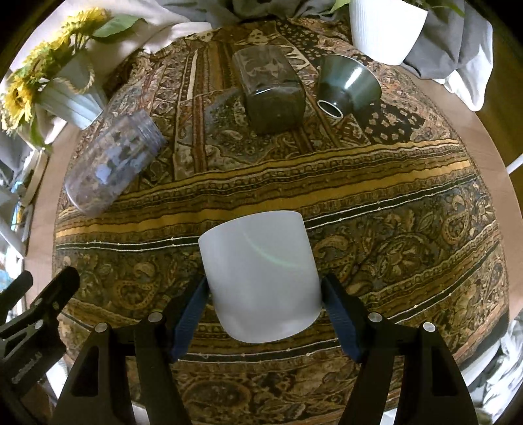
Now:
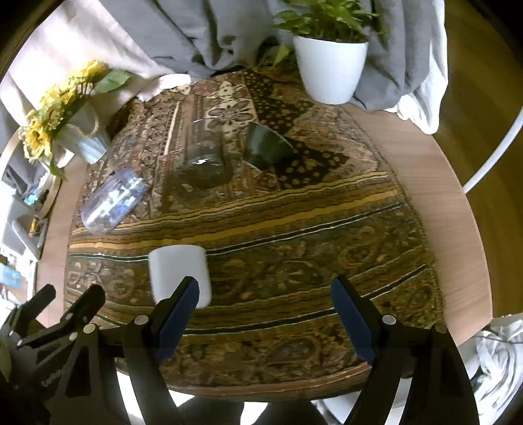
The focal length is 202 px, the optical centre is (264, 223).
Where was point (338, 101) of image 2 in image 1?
[391, 62]
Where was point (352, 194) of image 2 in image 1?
[438, 159]
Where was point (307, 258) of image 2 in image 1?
[417, 232]
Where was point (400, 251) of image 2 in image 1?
[482, 225]
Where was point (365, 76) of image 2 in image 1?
[418, 43]
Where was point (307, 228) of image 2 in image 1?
[411, 194]
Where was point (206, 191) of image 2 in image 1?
[265, 138]
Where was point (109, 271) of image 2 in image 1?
[112, 268]
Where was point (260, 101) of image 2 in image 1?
[306, 49]
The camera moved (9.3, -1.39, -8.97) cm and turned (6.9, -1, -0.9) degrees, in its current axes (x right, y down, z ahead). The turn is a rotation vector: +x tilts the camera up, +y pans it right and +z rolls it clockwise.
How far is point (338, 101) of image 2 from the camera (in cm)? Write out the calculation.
In image 1: (391, 62)
Lens distortion: too large to triangulate
Depth ≈ 34.1 cm
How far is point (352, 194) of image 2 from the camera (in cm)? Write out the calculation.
In image 1: (438, 159)
Lens distortion: too large to triangulate
Depth ≈ 25.7 cm
